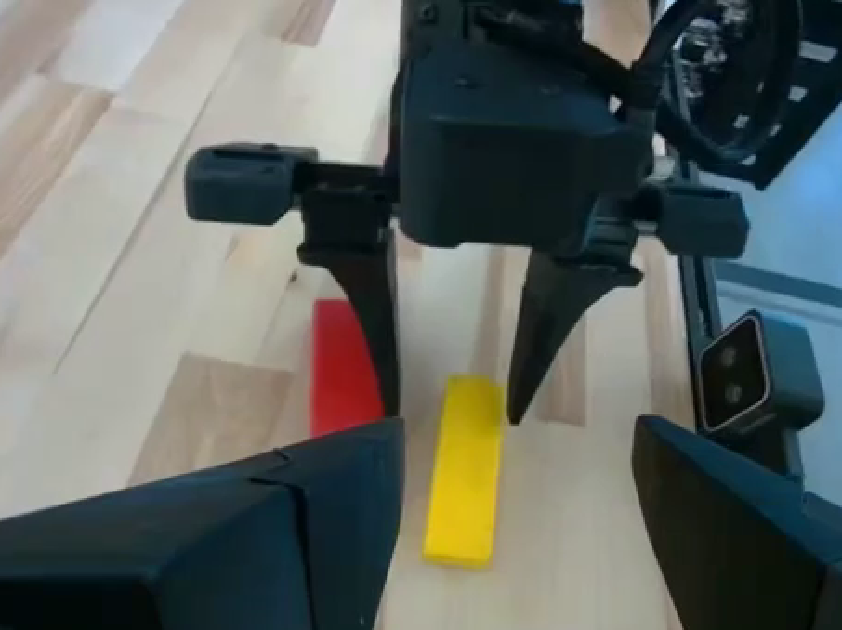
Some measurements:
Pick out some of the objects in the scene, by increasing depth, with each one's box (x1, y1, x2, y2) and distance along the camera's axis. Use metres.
1. yellow block: [424, 377, 504, 567], 0.228 m
2. black camera: [697, 310, 825, 442], 0.240 m

